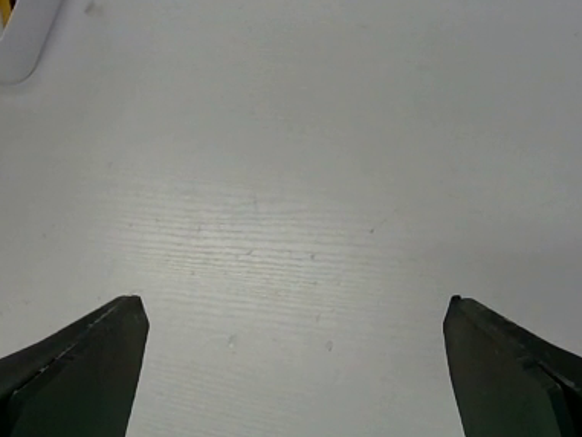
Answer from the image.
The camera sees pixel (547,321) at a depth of 12 inches.
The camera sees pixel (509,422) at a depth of 4 inches.
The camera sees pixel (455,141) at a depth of 13 inches.
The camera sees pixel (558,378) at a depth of 4 inches.
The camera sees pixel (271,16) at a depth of 16 inches.
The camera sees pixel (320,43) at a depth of 15 inches.
